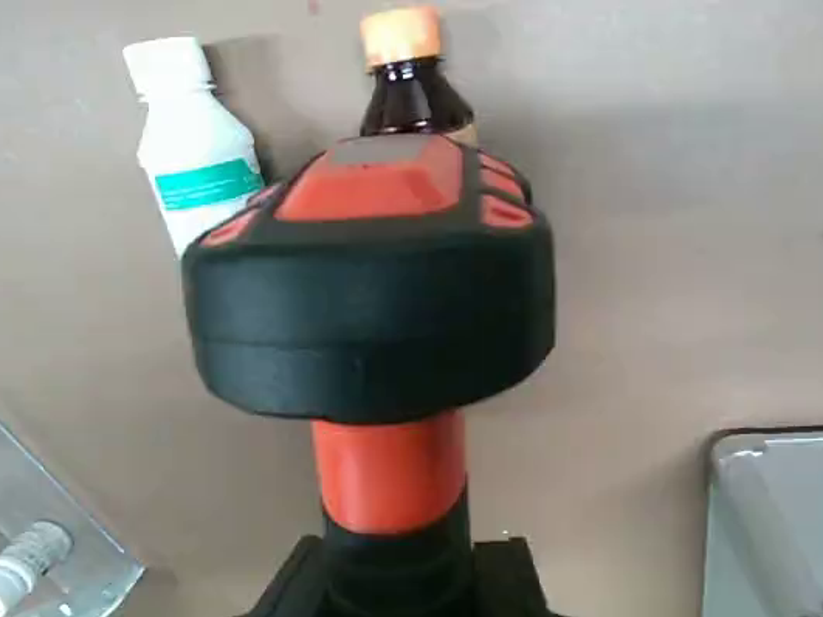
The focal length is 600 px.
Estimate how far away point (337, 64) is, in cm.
24.4
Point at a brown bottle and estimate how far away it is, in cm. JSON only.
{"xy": [411, 92], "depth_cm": 21.5}
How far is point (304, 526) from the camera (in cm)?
37.2
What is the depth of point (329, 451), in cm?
9.9
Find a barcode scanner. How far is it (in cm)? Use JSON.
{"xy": [371, 310], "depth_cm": 7.5}
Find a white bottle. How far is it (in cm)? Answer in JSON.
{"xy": [191, 148], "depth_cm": 22.8}
